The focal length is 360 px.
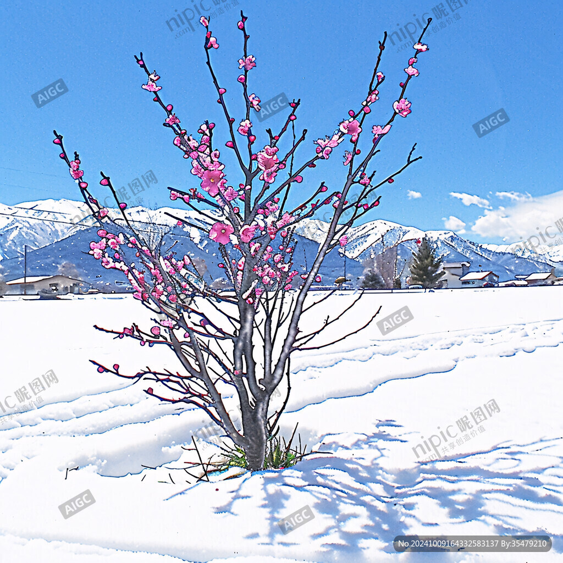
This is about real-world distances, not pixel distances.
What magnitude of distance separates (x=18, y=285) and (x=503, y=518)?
71729mm

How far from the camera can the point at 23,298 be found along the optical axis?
31.1m

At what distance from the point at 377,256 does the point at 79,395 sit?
62276 millimetres

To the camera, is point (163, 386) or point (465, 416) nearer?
point (465, 416)

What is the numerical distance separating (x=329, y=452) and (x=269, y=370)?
0.86 m

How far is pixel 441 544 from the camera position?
5.48 feet

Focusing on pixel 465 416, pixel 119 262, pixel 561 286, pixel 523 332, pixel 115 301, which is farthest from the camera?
pixel 561 286

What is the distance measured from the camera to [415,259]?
46344 millimetres

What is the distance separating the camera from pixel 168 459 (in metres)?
3.01

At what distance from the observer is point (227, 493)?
2.12m

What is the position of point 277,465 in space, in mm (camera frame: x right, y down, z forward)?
(-27, 1382, 2732)

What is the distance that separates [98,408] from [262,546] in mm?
2908

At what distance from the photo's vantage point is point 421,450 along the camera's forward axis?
2818 mm

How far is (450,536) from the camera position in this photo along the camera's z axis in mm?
1706

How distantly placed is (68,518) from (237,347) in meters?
1.27

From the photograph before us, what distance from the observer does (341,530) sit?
1.80 m

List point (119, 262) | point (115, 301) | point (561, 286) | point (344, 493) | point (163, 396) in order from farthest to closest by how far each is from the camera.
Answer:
point (561, 286)
point (115, 301)
point (163, 396)
point (119, 262)
point (344, 493)

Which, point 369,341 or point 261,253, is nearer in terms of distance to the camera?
point 261,253

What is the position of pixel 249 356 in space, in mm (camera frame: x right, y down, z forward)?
(-217, 506, 2459)

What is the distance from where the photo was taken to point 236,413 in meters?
3.75

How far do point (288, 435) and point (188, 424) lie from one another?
3.18 feet

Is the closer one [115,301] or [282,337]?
[282,337]

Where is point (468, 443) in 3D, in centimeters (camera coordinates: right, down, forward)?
(150, 131, 294)
